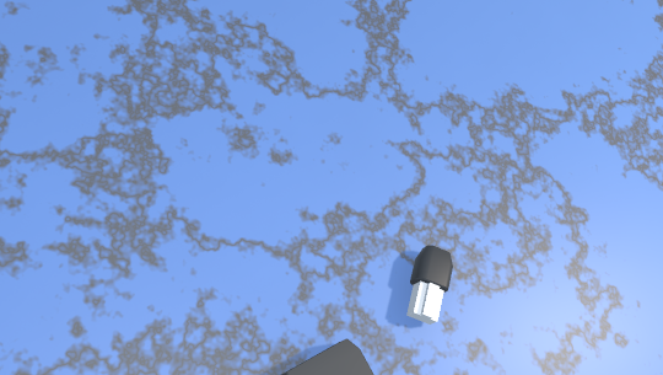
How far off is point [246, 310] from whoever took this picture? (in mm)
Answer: 276 mm
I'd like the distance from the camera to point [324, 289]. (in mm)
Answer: 292 mm
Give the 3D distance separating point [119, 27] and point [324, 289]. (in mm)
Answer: 149 mm
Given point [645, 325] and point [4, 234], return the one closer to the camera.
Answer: point [4, 234]
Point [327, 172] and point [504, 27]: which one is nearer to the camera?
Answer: point [327, 172]
